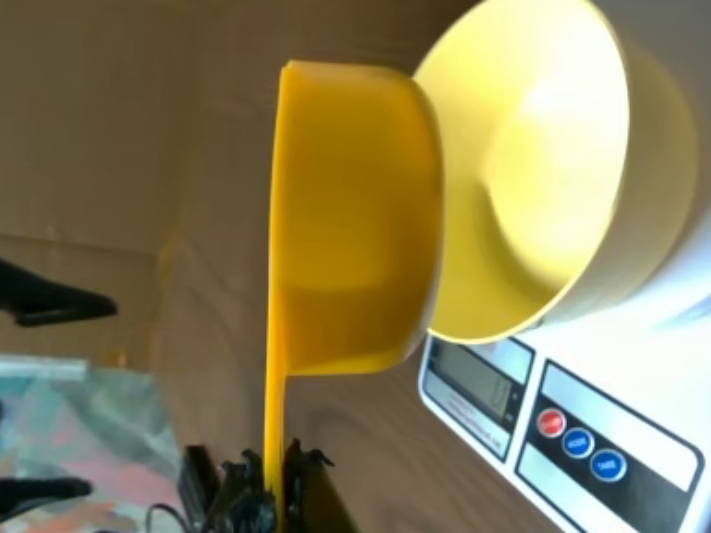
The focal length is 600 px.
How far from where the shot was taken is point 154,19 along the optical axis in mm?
859

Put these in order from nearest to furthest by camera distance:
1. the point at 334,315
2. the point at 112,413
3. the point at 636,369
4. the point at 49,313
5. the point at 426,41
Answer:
the point at 334,315 < the point at 636,369 < the point at 49,313 < the point at 426,41 < the point at 112,413

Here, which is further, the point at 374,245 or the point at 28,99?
the point at 28,99

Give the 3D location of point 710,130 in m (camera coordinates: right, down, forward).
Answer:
(0.103, -0.040, 0.198)

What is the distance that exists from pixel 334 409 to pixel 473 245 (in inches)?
8.79

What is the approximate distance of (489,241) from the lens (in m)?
0.261

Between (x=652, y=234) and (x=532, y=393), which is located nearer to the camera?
(x=652, y=234)

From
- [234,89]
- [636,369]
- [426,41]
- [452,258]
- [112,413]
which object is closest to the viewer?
[636,369]

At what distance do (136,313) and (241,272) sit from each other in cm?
41.9

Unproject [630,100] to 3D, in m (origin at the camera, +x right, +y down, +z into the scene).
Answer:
(0.069, -0.042, 0.167)

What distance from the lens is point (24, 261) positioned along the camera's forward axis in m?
0.878

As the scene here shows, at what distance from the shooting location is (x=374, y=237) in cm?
10.0

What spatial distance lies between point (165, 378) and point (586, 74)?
802 millimetres

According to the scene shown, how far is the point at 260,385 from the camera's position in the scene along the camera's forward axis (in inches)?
22.24

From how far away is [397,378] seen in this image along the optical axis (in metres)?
0.380

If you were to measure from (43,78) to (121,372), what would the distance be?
0.501 meters

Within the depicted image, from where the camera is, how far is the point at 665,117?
18.2cm

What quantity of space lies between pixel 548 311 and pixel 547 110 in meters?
0.093

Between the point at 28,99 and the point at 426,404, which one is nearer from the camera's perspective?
the point at 426,404

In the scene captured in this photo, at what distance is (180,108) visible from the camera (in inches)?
35.92

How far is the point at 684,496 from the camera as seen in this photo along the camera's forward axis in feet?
0.680

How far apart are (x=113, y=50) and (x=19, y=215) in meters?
0.286

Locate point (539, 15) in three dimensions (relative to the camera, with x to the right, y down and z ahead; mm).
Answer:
(59, -82, 211)
